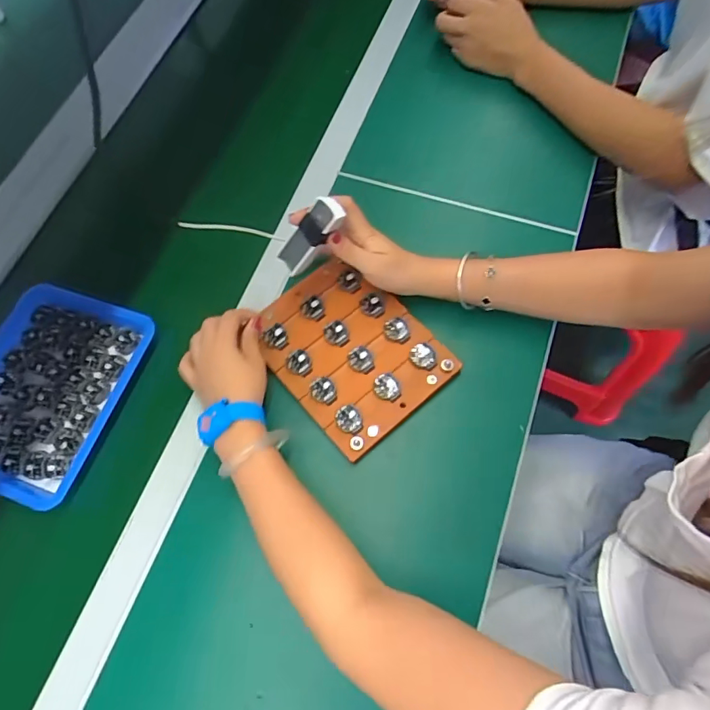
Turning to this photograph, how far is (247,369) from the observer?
464 millimetres

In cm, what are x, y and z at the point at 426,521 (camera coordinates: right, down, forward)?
(7.1, 16.6, 49.0)

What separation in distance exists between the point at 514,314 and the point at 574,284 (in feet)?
0.206

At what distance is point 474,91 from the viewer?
0.660 meters

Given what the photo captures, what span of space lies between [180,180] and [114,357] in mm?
1316

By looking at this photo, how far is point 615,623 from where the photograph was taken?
1.448ft

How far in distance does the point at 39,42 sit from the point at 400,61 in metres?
0.662

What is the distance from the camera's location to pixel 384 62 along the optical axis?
911mm

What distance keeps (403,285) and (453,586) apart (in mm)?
292

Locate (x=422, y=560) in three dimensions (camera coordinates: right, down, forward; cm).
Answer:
(6.5, 19.8, 47.3)

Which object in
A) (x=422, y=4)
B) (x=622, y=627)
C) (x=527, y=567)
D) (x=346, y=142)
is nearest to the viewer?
(x=622, y=627)

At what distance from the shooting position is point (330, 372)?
500 mm

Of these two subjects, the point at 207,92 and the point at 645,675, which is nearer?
the point at 645,675

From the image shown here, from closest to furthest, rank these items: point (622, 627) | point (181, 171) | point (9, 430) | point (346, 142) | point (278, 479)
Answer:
point (278, 479)
point (622, 627)
point (9, 430)
point (346, 142)
point (181, 171)

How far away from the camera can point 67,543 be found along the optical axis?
0.703 m

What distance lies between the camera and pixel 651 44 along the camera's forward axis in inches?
36.10

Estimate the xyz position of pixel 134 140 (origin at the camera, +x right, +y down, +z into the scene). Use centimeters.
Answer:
(-64.0, -62.3, 142.4)

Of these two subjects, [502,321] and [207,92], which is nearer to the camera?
[502,321]

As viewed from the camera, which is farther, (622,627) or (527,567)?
(527,567)

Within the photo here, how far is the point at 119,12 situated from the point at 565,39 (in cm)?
117.6

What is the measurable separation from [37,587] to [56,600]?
1.25 inches

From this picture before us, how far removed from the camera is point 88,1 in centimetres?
122.3

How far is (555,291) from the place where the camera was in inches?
18.36
